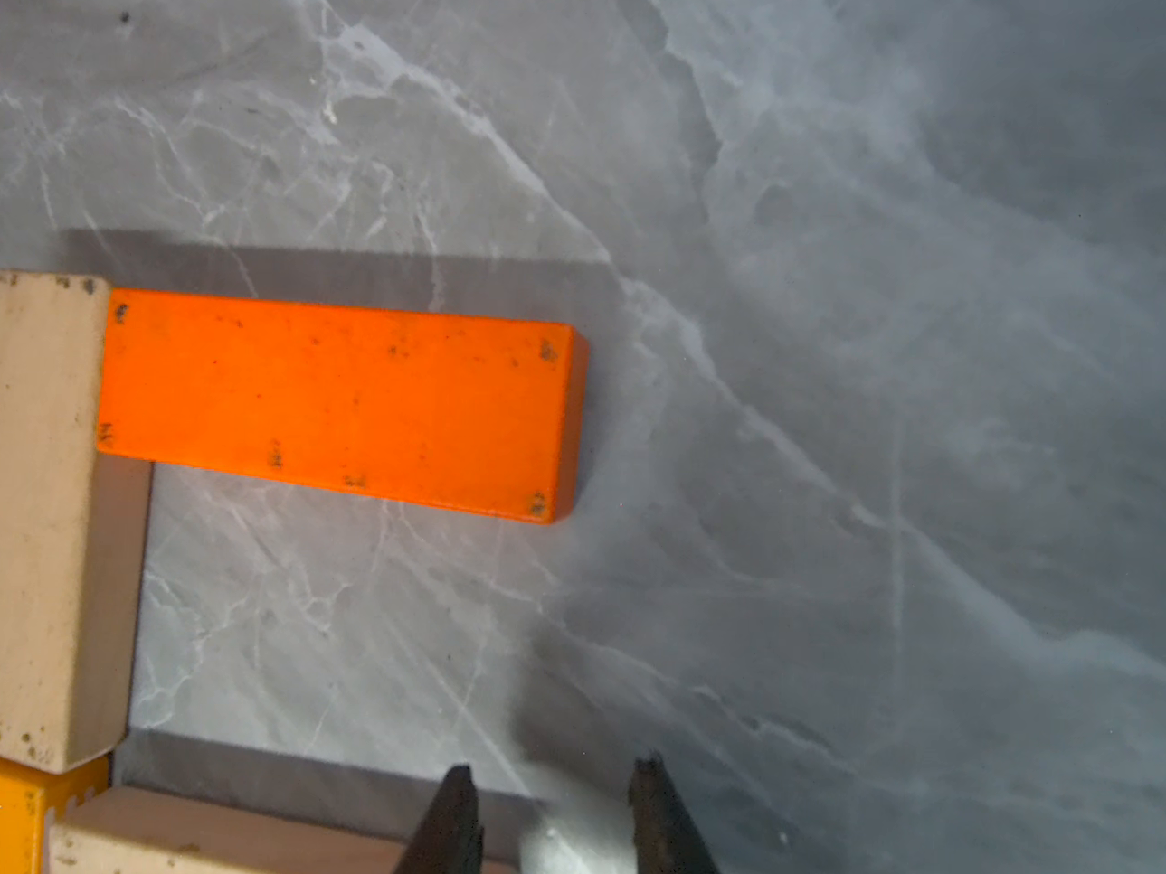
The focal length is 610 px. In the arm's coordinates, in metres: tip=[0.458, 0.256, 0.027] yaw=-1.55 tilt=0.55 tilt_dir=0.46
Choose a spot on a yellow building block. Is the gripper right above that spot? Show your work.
Yellow building block: at (0, 802)
Going straight down, the gripper lands at: (577, 768)
Gap right in the image ≈ -0.111 m
Gap up in the image ≈ -0.013 m
Image right, in the arm's axes = (cos(yaw), sin(yaw)) = (cos(-1.55), sin(-1.55)) = (0.021, -1.000)
Image up, in the arm's axes = (-sin(yaw), cos(yaw)) = (1.000, 0.021)
Move = gap right × image right + gap up × image up = -0.111 × (0.021, -1.000) + (-0.013) × (1.000, 0.021) = (-0.015, 0.111) m
New position = tip + move = (0.458, 0.256) + (-0.015, 0.111) = (0.443, 0.367) m
Length of the move = √((-0.015)² + 0.111²) = 0.112 m
Lined up (within 0.02 m)? 0.112 ≥ 0.02, so no
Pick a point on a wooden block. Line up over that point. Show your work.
Wooden block: at (410, 407)
Going straight down, the gripper lands at: (577, 768)
Gap right in the image ≈ -0.024 m
Gap up in the image ≈ 0.058 m
Image right, in the arm's axes = (cos(yaw), sin(yaw)) = (cos(-1.55), sin(-1.55)) = (0.021, -1.000)
Image up, in the arm's axes = (-sin(yaw), cos(yaw)) = (1.000, 0.021)
Move = gap right × image right + gap up × image up = -0.024 × (0.021, -1.000) + 0.058 × (1.000, 0.021) = (0.057, 0.025) m
New position = tip + move = (0.458, 0.256) + (0.057, 0.025) = (0.515, 0.281) m
Length of the move = √(0.057² + 0.025²) = 0.062 m
Already lined up (within 0.02 m)? 0.062 ≥ 0.02, so no
